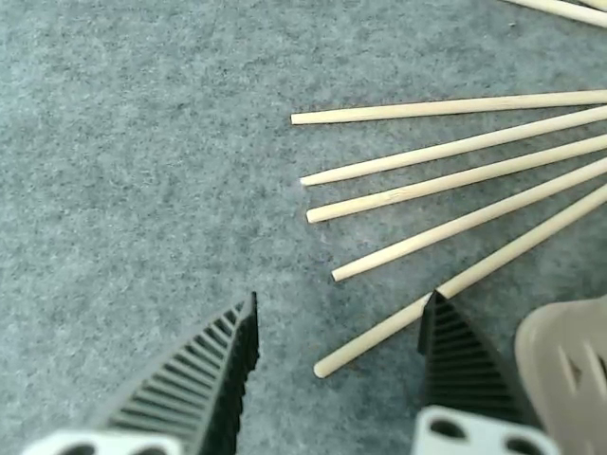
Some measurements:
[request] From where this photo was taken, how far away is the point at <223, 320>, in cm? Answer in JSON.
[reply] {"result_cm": 11.1}
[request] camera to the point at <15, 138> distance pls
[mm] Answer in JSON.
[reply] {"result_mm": 171}
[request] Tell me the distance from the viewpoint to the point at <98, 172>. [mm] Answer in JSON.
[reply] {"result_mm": 167}
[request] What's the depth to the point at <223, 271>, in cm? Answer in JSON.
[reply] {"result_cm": 15.5}
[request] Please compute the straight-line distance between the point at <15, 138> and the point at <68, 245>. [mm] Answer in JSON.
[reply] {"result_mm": 51}
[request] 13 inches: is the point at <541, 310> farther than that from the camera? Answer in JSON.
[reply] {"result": false}
